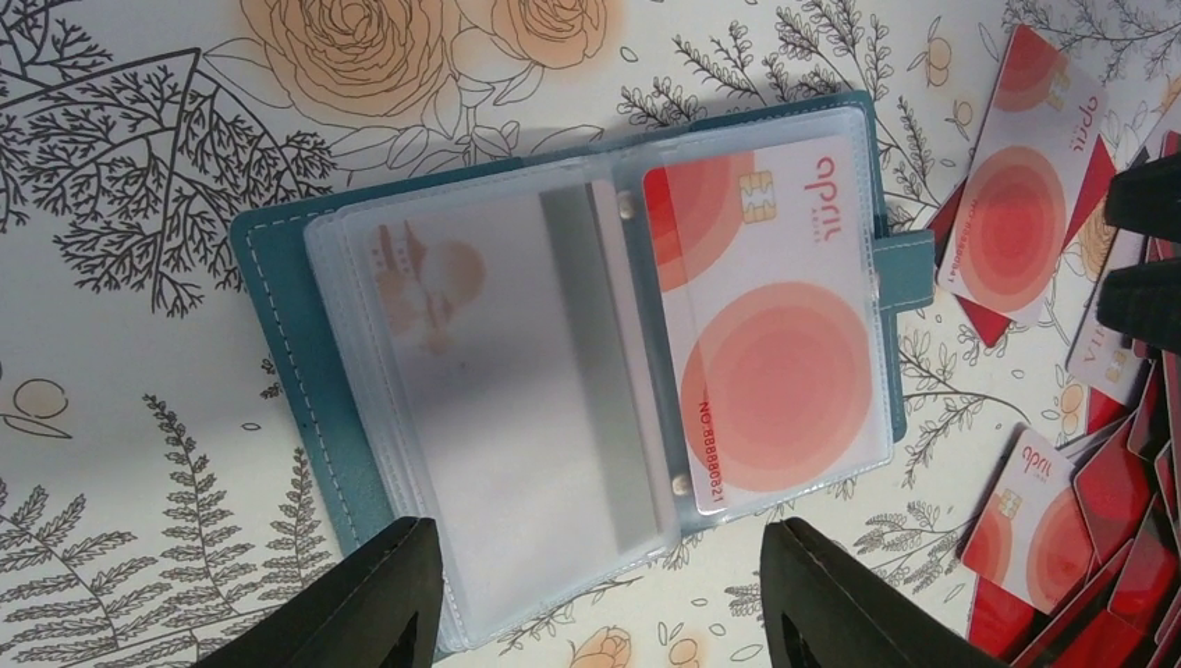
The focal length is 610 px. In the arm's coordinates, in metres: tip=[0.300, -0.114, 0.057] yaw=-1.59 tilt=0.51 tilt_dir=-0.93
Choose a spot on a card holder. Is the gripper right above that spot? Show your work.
Card holder: pixel (474, 327)
Going straight down, the gripper lands at: (532, 471)
Error right in the picture: about -0.012 m
Error up in the picture: about 0.032 m
Picture right, in the arm's axes = (cos(yaw), sin(yaw)) = (cos(-1.59), sin(-1.59)) = (-0.019, -1.000)
Picture up, in the arm's axes = (-sin(yaw), cos(yaw)) = (1.000, -0.019)
Move = error right * picture right + error up * picture up = -0.012 * (-0.019, -1.000) + 0.032 * (1.000, -0.019) = (0.032, 0.011) m
Goal = tip + move = (0.300, -0.114) + (0.032, 0.011) = (0.332, -0.103) m
Length of the move = sqrt(0.032^2 + 0.011^2) = 0.034 m
Lined up (within 0.02 m)? 0.034 >= 0.02, so no
